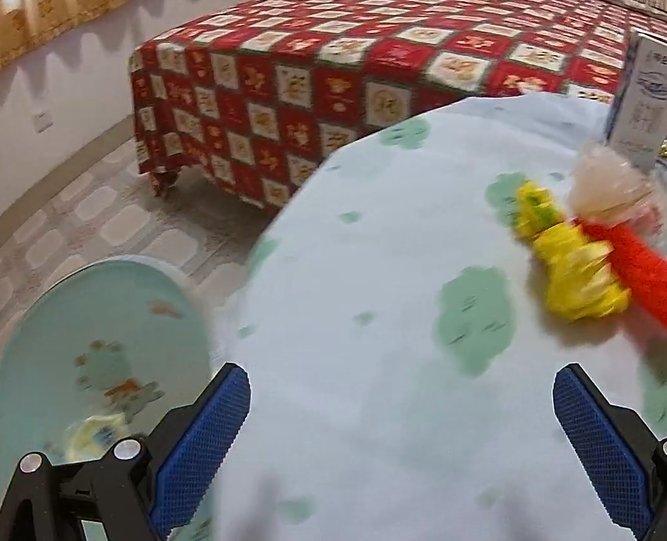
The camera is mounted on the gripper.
**Question:** From the camera, how far is the basin at (101,345)?
**Answer:** It's about 30.9 cm away.

**Question:** Taking the surface at (190,371) as the reference, how far behind it is the surface at (93,121) in depth?
**Answer:** Roughly 122.4 cm farther from the camera.

**Question:** Can you tell how far the surface at (415,140) is from the camera?
**Answer:** It's roughly 30.7 cm from the lens.

**Question:** depth of the surface at (608,365)
**Answer:** It's about 16.8 cm away.

**Question:** If I drew a straight line from the surface at (153,75) to the basin at (101,345), how long would it be?
**Answer:** About 90.6 cm, straight-line.

